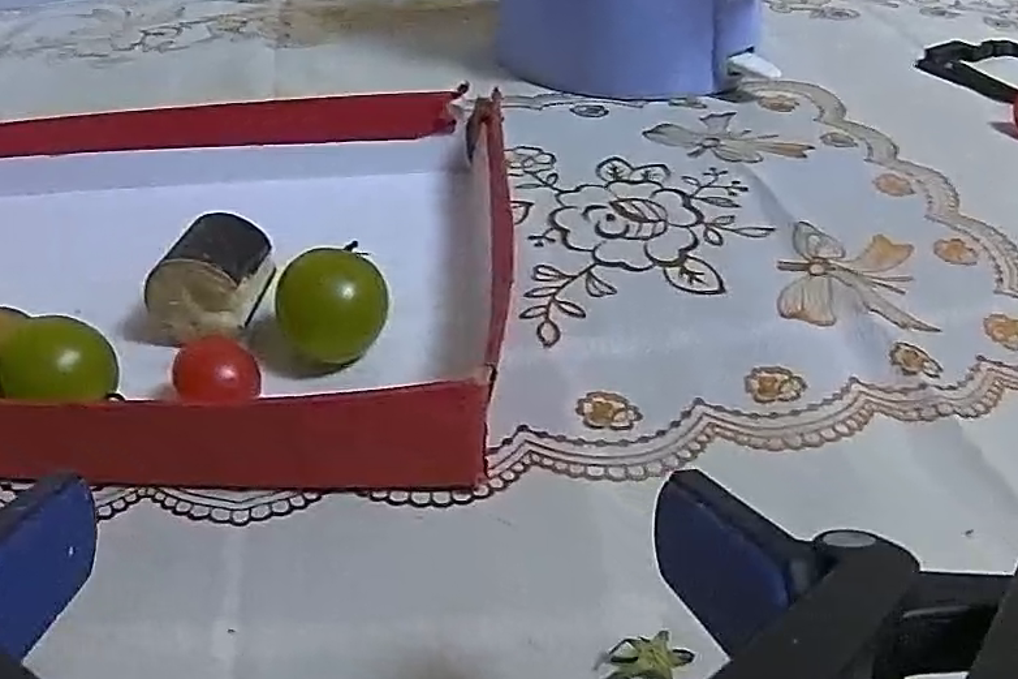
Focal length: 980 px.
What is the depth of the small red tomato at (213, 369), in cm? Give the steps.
Actual size ≈ 2.4 cm
Opposite edges: (172, 369), (259, 369)
Apparent size = 259 − 172 = 87 px
Depth = focal length × actual size ÷ apparent size = 980 × 2.4 ÷ 87 = 27.0 cm
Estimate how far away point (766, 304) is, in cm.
30.5
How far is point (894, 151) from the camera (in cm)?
39.9
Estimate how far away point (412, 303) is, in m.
0.320
